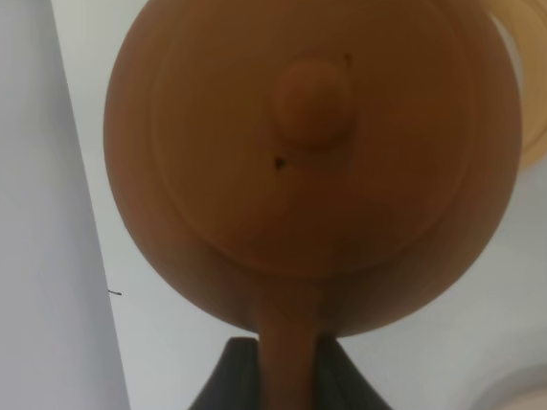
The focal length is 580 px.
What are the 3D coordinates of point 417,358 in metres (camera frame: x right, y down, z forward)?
(0.061, 0.065, 0.248)

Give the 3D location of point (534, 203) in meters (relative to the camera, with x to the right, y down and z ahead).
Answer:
(0.093, -0.001, 0.211)

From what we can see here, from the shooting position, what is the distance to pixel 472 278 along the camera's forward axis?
0.750ft

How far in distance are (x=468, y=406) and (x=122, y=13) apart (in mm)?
219

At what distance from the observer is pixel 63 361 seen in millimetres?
324

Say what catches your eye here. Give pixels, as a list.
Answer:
- brown teapot [315, 138]

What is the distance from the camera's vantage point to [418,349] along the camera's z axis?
0.810 ft

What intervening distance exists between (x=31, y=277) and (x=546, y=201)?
0.25 meters

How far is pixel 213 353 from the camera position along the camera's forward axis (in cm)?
29.0

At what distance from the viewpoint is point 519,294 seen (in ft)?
0.73

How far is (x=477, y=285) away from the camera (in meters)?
0.23

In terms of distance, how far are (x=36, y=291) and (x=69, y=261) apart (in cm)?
2.4

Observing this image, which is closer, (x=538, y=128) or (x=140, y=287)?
(x=538, y=128)

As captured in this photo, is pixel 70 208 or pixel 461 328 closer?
pixel 461 328

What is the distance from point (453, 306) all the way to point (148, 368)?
16.6cm

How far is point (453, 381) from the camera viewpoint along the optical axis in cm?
24.4

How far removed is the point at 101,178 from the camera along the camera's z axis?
28.4 cm
